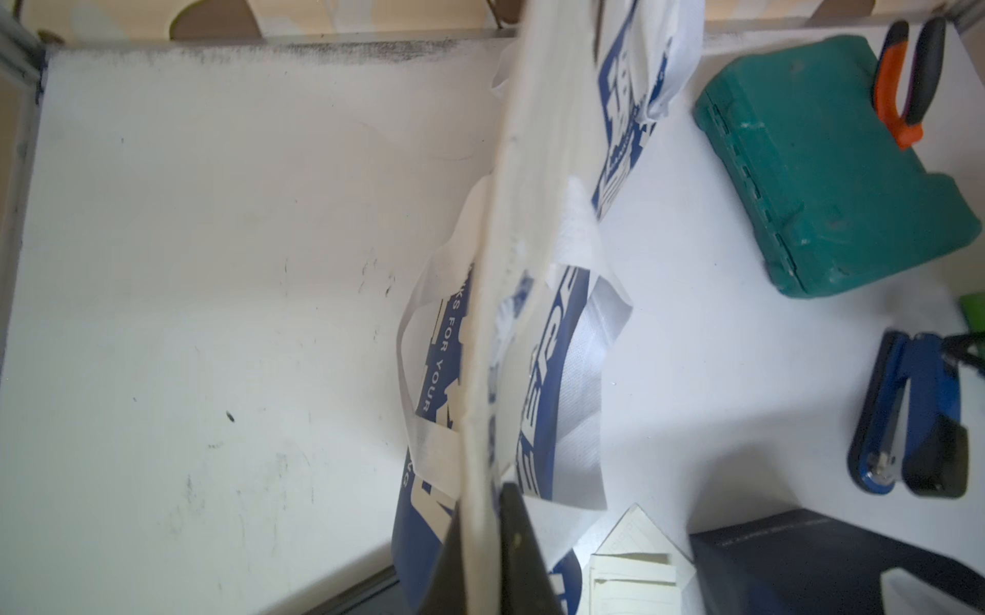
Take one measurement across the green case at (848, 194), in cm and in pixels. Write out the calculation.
True span ~ 23.2 cm
Edge pixels: (781, 51), (887, 275)
Span in the image = sqrt((887 - 781)**2 + (275 - 51)**2) = 248 px
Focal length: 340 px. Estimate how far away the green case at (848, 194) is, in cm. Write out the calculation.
Depth = focal length * true span / span in the image = 340 * 23.2 / 248 = 31.8 cm
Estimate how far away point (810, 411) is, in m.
0.332
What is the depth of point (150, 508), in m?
0.271
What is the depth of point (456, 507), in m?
0.078
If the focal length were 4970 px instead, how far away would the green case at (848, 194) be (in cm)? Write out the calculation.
Depth = focal length * true span / span in the image = 4970 * 23.2 / 248 = 464.9 cm
